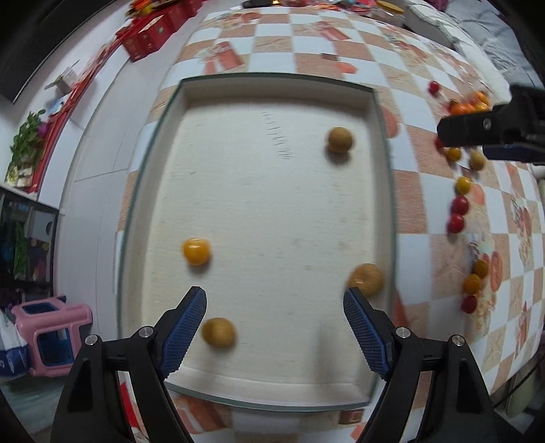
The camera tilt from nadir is 13 deg.
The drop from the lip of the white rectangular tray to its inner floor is 26mm.
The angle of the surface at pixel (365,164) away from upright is 90 deg.
